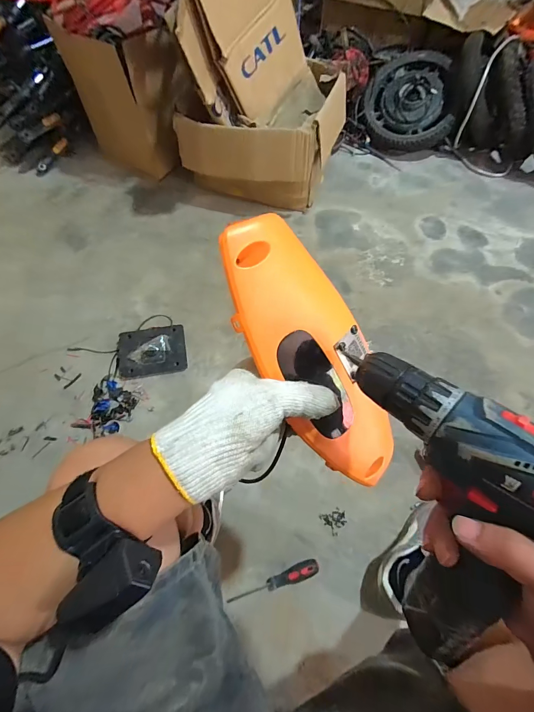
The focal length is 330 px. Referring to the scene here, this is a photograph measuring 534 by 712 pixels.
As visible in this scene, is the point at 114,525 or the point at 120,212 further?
the point at 120,212

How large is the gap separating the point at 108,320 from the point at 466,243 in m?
1.191

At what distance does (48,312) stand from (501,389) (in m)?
1.228

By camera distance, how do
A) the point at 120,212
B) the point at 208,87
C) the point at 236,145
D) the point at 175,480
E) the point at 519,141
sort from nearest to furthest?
1. the point at 175,480
2. the point at 208,87
3. the point at 236,145
4. the point at 120,212
5. the point at 519,141

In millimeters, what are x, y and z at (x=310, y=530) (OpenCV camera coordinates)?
(97, 392, 748)

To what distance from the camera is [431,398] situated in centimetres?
22.3

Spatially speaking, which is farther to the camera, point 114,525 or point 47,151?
point 47,151

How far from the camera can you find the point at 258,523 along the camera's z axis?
761mm

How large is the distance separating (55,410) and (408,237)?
1.193m

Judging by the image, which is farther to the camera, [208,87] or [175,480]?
[208,87]

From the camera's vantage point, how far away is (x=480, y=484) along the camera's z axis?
0.207m

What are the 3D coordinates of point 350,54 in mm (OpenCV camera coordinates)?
(310, -1124, 1239)

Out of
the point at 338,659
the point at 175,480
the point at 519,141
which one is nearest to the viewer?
the point at 175,480

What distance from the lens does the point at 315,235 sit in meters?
1.115

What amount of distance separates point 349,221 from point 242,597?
3.687ft

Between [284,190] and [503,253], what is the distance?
30.97 inches

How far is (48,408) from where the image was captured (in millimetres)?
851

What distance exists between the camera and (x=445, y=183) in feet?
4.082

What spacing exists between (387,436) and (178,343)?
2.223 ft

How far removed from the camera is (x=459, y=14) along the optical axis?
3.946 feet

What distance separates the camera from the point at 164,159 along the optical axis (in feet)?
3.850

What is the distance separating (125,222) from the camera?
42.71 inches

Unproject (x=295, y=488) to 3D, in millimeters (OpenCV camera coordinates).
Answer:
(67, 311, 779)
